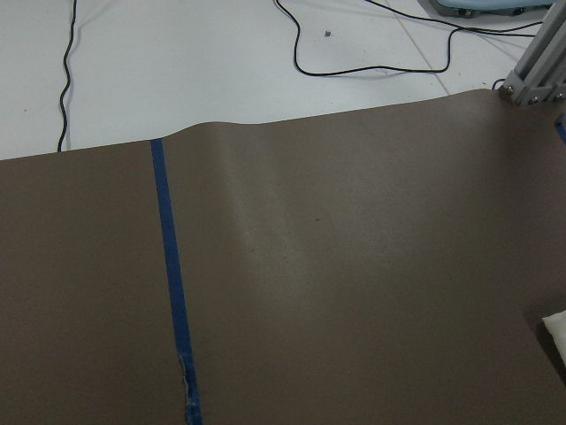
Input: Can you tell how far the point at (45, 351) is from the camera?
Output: 27.5 centimetres.
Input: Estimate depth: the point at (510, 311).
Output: 31.2 centimetres.
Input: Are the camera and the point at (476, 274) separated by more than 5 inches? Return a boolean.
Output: True
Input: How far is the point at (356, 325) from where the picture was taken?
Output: 29.9 centimetres.
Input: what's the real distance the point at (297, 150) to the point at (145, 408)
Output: 24.4 centimetres.
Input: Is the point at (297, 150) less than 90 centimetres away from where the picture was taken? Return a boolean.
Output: True
